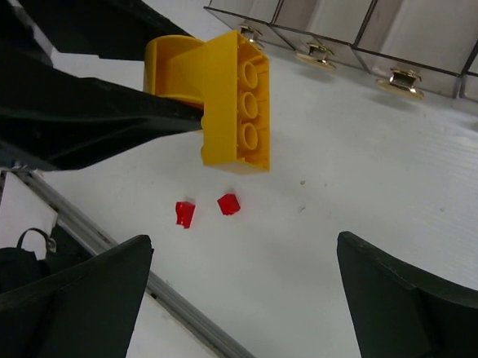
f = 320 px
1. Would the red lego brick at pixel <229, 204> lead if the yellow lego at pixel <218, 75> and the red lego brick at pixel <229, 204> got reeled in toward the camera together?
no
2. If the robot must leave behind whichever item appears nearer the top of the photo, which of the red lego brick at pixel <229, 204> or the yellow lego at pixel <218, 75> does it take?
the red lego brick
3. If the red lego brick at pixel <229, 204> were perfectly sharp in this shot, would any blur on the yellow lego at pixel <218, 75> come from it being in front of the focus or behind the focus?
in front of the focus
